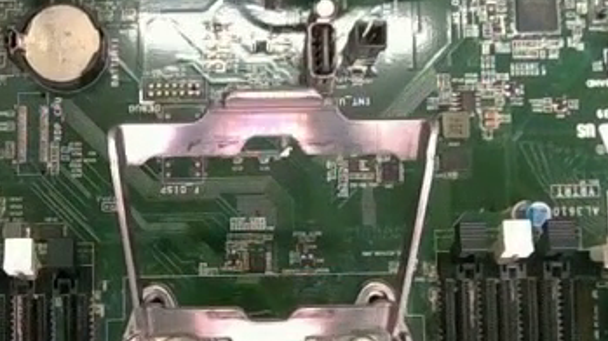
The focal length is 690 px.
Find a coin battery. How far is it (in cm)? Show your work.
Location: (60, 49)
Endpoints: (33, 12), (88, 85)
Size in pixels = √((88 − 33)² + (85 − 12)²) = 91 px
Real size ≈ 2.3 cm
Distance from the camera = focal length × real size / size in pixels = 690 × 2.3 / 91 = 17.4 cm
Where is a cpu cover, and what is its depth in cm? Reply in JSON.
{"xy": [272, 113], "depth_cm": 17.5}
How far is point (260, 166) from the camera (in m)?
0.177
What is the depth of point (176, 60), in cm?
17.9
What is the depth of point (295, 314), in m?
0.168
